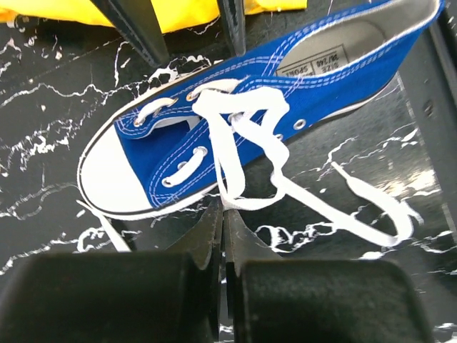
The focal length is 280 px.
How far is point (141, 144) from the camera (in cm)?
19.7
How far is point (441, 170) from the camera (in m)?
0.211
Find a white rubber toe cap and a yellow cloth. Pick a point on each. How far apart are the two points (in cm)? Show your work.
White rubber toe cap: pixel (110, 186), depth ≈ 20.4 cm
Yellow cloth: pixel (194, 12), depth ≈ 20.2 cm
Difference in the image plane ≈ 14.2 cm
Depth difference = 20.4 - 20.2 = 0.2 cm
Total distance = √(difference in the image plane² + depth difference²) = √(14.2² + 0.2²) = 14.2 cm
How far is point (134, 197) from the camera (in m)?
0.203
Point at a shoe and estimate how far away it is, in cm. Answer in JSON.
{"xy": [148, 164], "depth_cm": 19.4}
